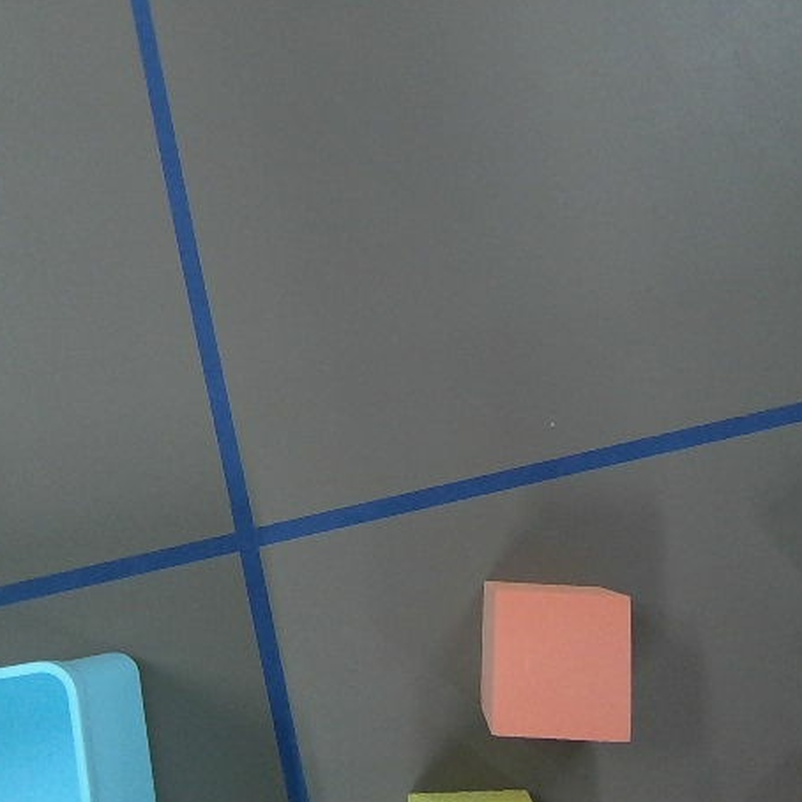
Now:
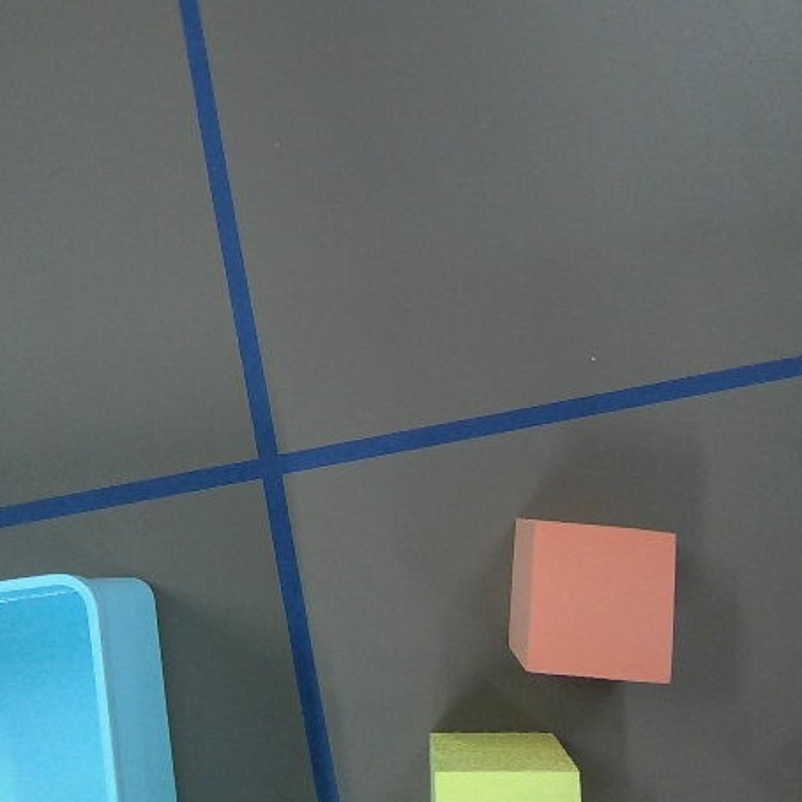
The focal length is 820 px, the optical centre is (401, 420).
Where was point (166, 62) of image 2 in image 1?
[139, 159]
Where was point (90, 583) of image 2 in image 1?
[72, 669]
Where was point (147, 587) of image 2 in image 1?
[132, 662]
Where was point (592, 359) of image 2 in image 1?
[552, 425]
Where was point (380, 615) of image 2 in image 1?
[357, 680]
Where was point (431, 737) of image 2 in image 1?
[409, 798]
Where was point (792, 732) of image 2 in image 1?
[759, 780]
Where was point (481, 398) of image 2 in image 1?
[446, 466]
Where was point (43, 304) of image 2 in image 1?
[27, 392]
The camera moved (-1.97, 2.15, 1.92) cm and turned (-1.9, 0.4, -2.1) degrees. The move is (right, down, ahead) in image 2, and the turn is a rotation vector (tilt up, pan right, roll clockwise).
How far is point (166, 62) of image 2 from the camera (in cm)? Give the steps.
Match in image 1: (139, 159)
Lens distortion: small
With the camera's turn undone = (139, 159) rotated by (1.9, -0.4, 2.1) degrees = (140, 118)
Disparity in y = 118 − 62 = 56 px
Pixels from centre = 118 − 420 = -302 px
Depth = (focal length × move down − pixels from centre × move ahead) ÷ disparity = (820 × 2.15 − (-302) × 1.92) ÷ 56 = (1763 − (-579.84)) ÷ 56 = 2342.84 ÷ 56 = 41.8 cm
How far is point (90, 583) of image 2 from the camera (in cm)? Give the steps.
Match in image 1: (72, 669)
Lens distortion: small
With the camera's turn undone = (72, 669) rotated by (1.9, -0.4, 2.1) degrees = (60, 628)
Disparity in y = 628 − 583 = 45 px
Pixels from centre = 628 − 420 = 208 px
Depth = (focal length × move down − pixels from centre × move ahead) ÷ disparity = (820 × 2.15 − 208 × 1.92) ÷ 45 = (1763 − 399.36) ÷ 45 = 1363.64 ÷ 45 = 30.3 cm
